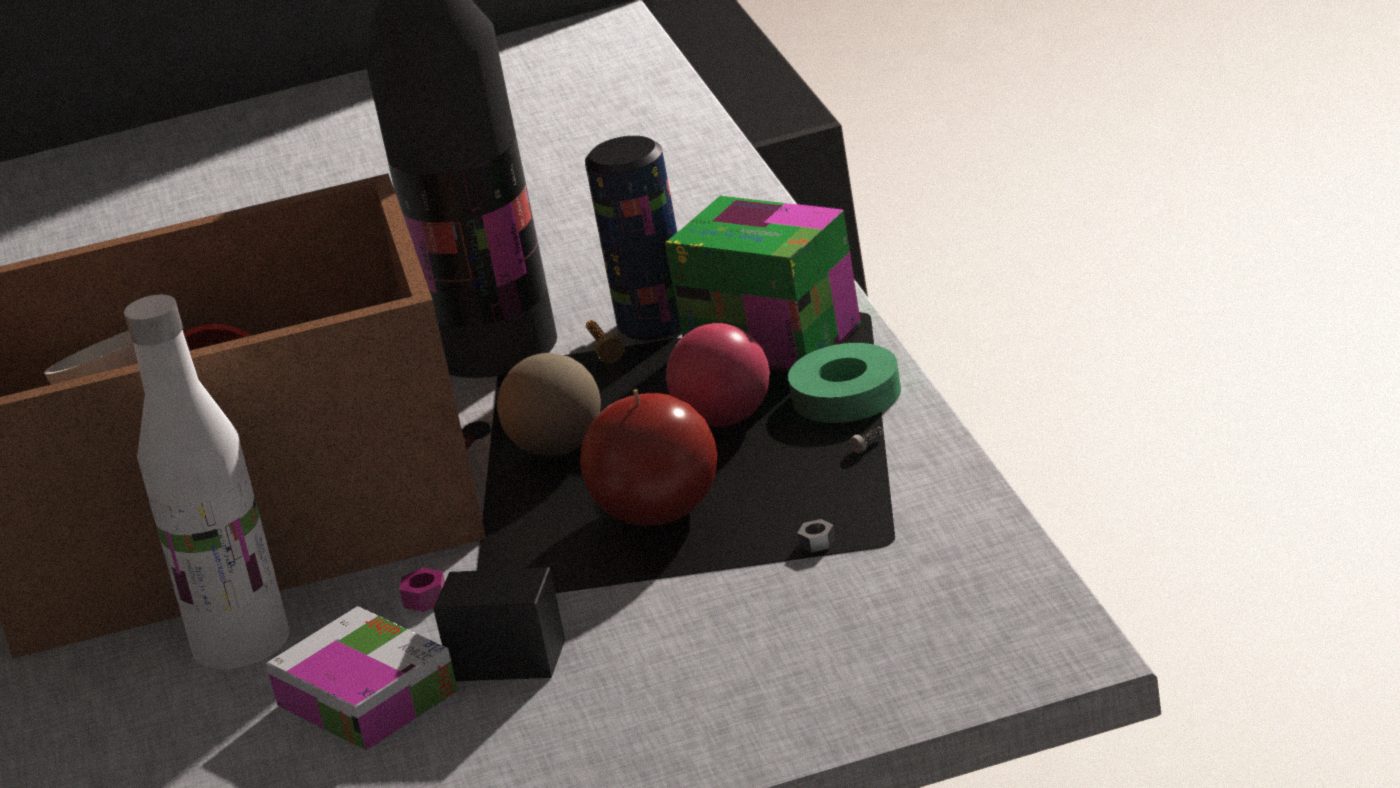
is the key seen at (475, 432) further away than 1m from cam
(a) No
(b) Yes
b
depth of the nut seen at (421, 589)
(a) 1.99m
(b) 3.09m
a
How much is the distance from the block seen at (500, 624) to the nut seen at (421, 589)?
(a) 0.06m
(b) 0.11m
b
